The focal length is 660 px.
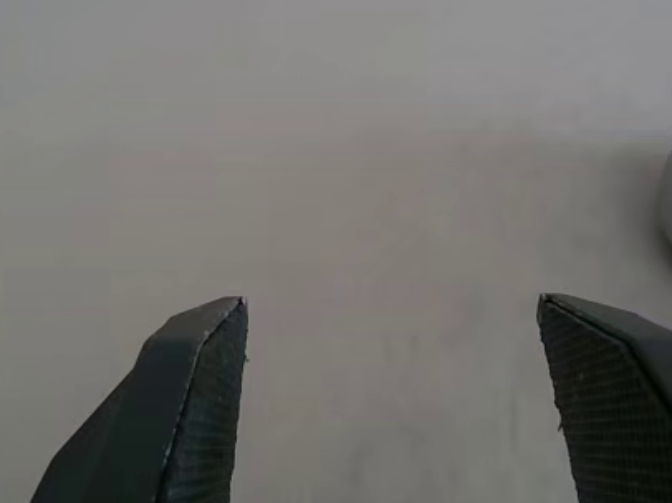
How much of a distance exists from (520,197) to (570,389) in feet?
0.443

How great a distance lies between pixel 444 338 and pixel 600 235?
0.071m

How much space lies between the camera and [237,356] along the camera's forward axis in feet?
0.329

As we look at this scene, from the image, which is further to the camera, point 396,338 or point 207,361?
point 396,338

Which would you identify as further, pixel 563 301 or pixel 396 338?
pixel 396 338

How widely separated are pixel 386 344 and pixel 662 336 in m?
0.102

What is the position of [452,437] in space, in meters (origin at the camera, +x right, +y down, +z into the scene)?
(0.028, 0.045, 0.156)

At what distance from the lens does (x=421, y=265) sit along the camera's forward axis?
0.196 m

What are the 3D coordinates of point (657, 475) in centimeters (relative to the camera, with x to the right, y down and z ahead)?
(3.3, 2.3, 6.7)

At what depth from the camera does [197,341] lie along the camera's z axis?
7.6 cm

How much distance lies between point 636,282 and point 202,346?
0.162m

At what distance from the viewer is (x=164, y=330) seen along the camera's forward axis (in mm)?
80

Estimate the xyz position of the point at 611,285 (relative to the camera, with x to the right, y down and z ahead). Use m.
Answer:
(0.082, 0.010, 0.196)

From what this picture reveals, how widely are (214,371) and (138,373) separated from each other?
1.1cm

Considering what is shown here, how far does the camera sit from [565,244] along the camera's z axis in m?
0.207

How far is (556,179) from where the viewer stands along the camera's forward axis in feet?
0.744

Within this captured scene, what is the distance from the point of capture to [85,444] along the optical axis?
2.52 inches

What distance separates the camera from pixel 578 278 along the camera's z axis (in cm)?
19.7

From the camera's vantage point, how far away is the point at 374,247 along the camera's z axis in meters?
0.201

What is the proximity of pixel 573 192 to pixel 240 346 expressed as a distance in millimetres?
156
